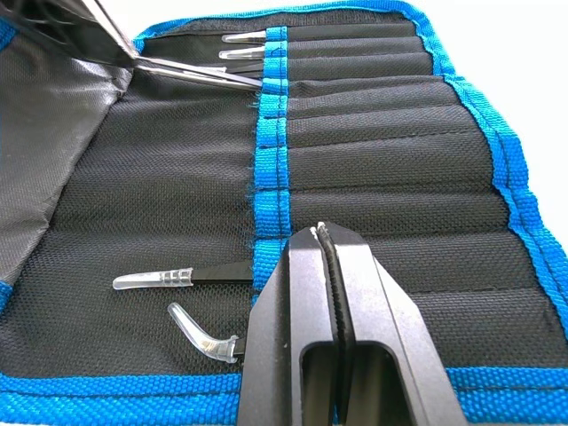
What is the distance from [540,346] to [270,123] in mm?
116

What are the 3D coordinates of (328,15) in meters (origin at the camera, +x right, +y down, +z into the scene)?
(0.027, -0.116, 0.206)

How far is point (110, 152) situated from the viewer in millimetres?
144

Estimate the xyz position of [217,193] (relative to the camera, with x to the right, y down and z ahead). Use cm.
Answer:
(-2.4, -0.6, 12.6)

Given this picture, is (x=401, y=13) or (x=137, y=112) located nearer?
(x=137, y=112)

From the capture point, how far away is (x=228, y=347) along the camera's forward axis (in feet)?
0.326

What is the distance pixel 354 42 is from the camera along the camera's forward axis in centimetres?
19.3

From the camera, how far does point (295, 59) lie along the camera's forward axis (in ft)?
0.601

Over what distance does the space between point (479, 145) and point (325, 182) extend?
5.6 centimetres

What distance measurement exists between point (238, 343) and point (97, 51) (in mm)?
143

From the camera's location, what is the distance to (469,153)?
0.122 meters

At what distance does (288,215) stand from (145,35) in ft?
0.522

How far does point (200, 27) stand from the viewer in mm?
203

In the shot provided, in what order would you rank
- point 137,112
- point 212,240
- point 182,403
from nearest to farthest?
point 182,403
point 212,240
point 137,112

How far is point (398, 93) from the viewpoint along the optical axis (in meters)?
0.153

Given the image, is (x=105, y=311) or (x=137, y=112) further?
(x=137, y=112)

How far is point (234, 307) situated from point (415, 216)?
64 millimetres

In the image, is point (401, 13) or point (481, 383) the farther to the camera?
point (401, 13)

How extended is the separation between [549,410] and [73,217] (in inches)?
5.96

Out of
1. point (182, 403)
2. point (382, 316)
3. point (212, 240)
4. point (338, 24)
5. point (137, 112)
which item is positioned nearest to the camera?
point (382, 316)

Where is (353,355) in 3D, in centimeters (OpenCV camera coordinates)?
(1.2, 2.4, 5.9)

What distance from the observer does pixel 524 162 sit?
0.384 feet

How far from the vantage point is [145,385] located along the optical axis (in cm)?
9.0
